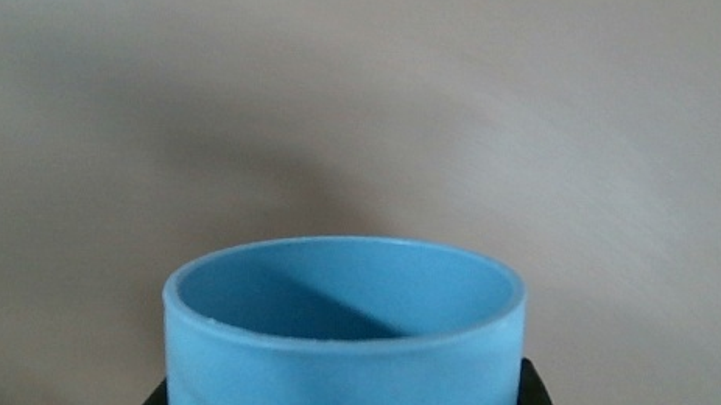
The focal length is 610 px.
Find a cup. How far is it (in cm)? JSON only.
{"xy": [346, 368], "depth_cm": 9.7}
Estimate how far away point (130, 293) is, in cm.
24.8
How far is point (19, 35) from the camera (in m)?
0.242
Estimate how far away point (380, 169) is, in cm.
24.7
